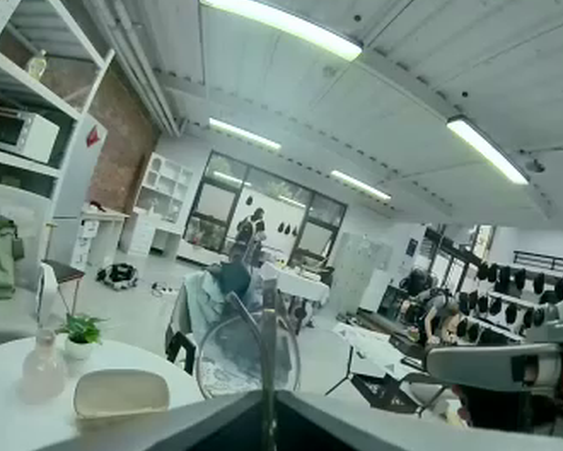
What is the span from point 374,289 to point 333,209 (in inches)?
68.67

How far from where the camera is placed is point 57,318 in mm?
1339

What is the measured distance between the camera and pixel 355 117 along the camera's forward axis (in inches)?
123.52

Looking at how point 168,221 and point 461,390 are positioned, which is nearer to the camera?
point 461,390

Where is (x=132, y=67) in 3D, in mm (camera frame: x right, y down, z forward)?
(-1736, -1957, 2638)

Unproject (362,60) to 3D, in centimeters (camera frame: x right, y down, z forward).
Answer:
(67.4, -137.7, 197.4)

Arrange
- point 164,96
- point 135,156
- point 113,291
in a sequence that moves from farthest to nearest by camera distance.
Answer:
1. point 135,156
2. point 164,96
3. point 113,291

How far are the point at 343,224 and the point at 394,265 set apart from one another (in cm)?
132.7

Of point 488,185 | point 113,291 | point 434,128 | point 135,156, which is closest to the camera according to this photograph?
point 113,291

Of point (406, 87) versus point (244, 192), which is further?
point (244, 192)

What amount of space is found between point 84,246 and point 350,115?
3.40 metres

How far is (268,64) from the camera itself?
2.71m

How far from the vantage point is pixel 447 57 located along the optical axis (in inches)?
67.63

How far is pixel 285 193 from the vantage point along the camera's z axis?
15.237ft

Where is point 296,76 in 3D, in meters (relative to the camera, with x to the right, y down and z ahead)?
(0.176, -1.691, 2.776)

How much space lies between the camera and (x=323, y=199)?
4.73 meters

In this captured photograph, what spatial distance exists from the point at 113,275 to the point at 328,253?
3491 millimetres

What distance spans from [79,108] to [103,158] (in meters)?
1.79

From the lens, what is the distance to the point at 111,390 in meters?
0.32

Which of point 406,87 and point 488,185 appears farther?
point 488,185

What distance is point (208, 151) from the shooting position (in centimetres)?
461.5

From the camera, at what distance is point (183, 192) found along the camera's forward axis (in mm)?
4561

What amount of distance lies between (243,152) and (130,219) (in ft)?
7.63
